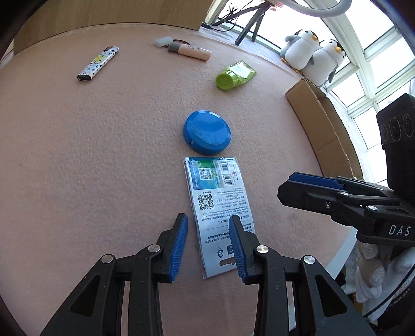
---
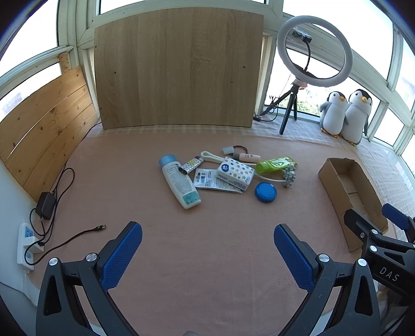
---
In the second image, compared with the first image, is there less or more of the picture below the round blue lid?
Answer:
less
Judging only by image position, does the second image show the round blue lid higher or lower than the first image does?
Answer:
lower
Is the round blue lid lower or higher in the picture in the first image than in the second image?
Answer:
higher
